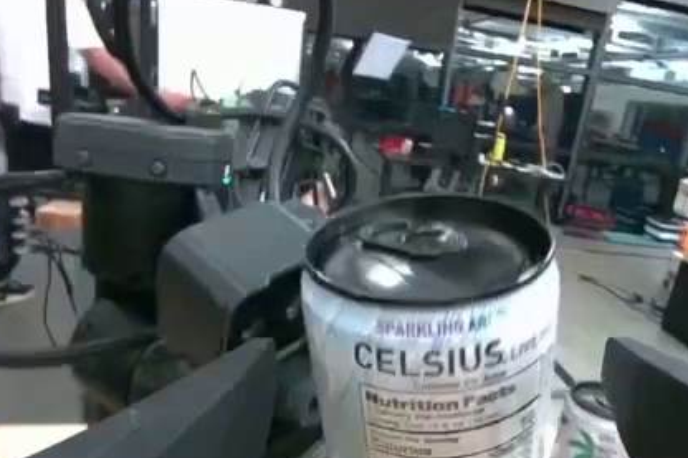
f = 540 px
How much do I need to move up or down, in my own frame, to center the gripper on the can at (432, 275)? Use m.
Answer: 0.013 up
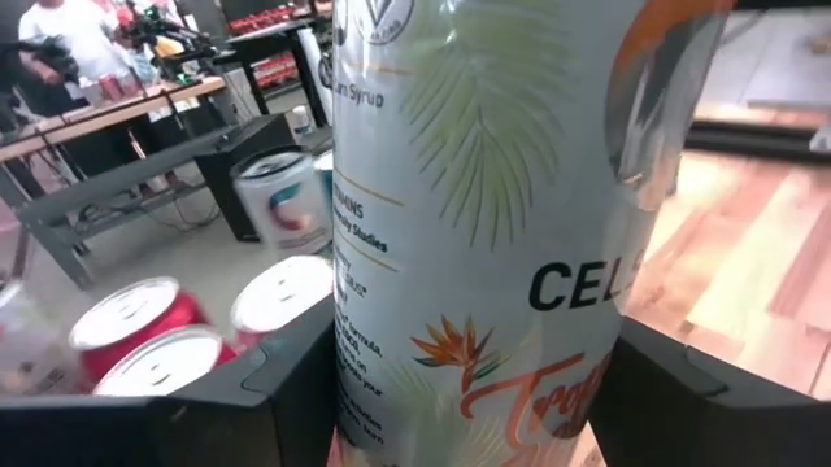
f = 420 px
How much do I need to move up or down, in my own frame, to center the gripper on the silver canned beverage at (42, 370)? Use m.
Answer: 0.093 down
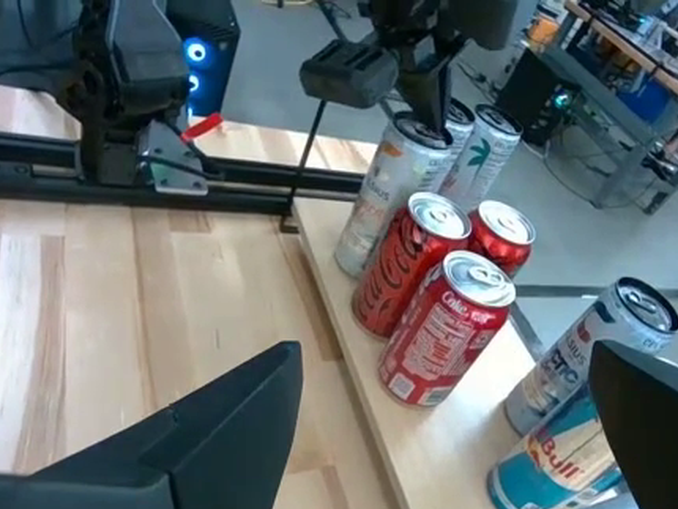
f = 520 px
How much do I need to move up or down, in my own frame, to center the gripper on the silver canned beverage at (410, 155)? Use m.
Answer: 0.003 up
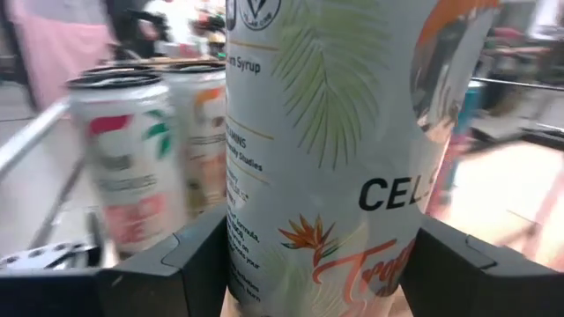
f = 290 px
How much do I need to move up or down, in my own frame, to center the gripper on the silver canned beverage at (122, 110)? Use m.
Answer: 0.028 up
